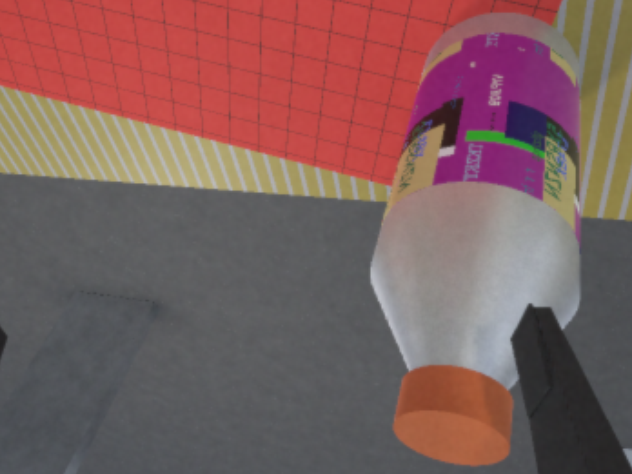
Projected onto the approach axis, the distance from the fingertips to the bottle comes to 42 millimetres.
The range from the camera to pixel (325, 169) is 338 millimetres.
Counting only the direction the gripper points, pixel (376, 175) is ahead of the jaw tips by 158 millimetres.
